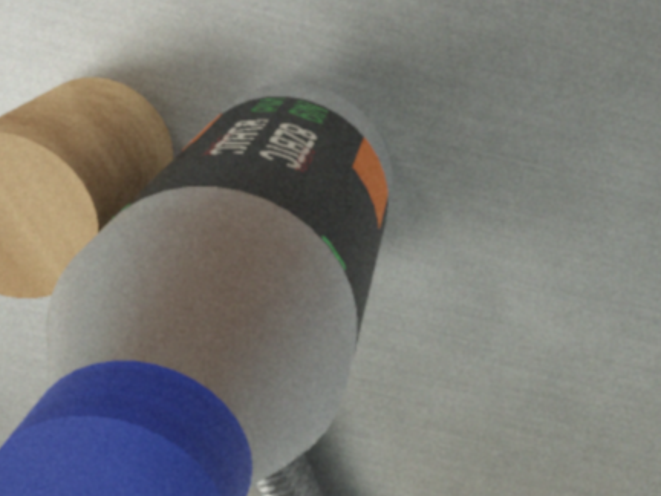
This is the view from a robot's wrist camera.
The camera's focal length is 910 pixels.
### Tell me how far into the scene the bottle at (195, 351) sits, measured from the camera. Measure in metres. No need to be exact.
I'd say 0.13 m.

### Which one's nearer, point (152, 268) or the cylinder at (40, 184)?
Point (152, 268) is nearer.

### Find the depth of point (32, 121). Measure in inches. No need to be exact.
It's 8 in away.

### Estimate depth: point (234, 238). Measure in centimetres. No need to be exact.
14 cm from the camera.

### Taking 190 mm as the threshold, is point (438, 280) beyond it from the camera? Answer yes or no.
Yes

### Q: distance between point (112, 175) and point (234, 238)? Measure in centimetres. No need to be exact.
That's roughly 7 cm.

